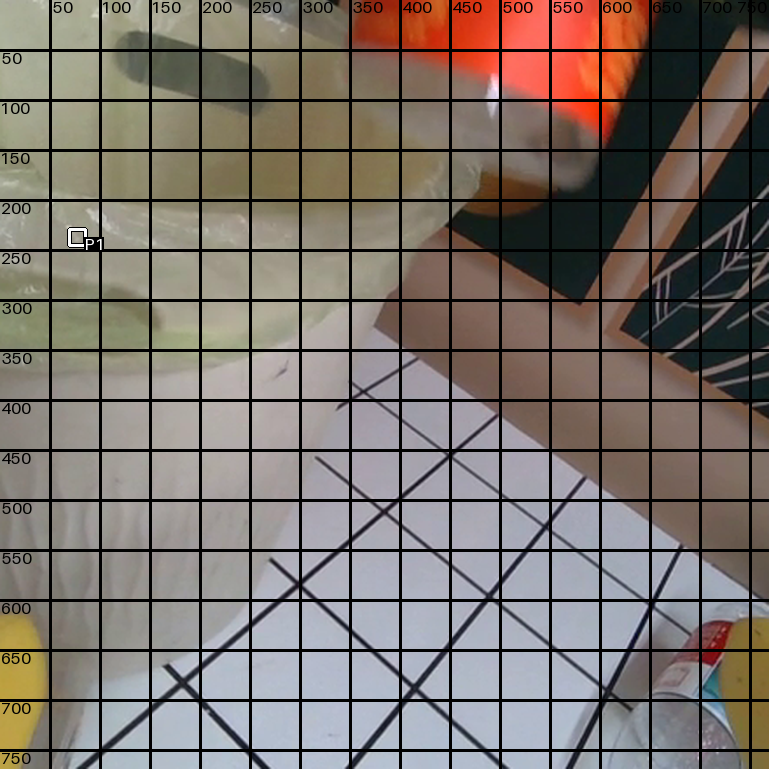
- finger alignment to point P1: Left by 78 millimeters; up by 31 millimeters
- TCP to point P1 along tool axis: 108 millimeters
